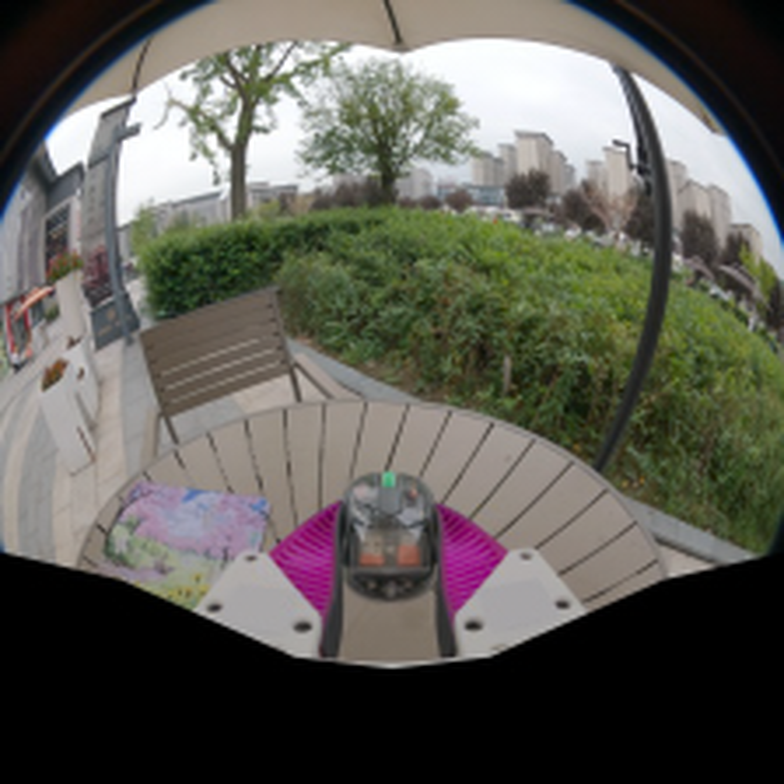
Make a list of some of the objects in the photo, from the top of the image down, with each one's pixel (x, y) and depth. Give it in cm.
brown slatted chair: [222, 348], 87.2 cm
colorful floral cloth: [169, 544], 27.5 cm

